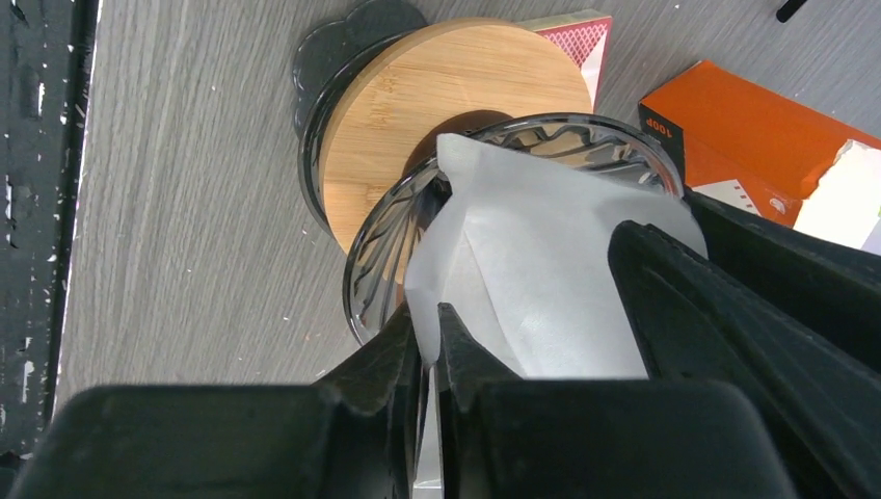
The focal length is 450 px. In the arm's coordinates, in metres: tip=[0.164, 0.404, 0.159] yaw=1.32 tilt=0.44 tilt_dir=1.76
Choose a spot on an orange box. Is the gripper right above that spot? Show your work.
Orange box: at (750, 145)
Going straight down, the gripper lands at: (327, 136)
Gap right in the picture ≈ 0.226 m
Gap up in the picture ≈ -0.007 m
Picture right, in the arm's axes = (cos(yaw), sin(yaw)) = (cos(1.32), sin(1.32)) = (0.248, 0.969)
Picture up, in the arm's axes = (-sin(yaw), cos(yaw)) = (-0.969, 0.248)
Move = gap right × picture right + gap up × picture up = 0.226 × (0.248, 0.969) + (-0.007) × (-0.969, 0.248) = (0.063, 0.217) m
New position = tip + move = (0.164, 0.404) + (0.063, 0.217) = (0.227, 0.621) m
Distance to move = √(0.063² + 0.217²) = 0.226 m
Lined up (within 0.02 m)? 0.226 ≥ 0.02, so no
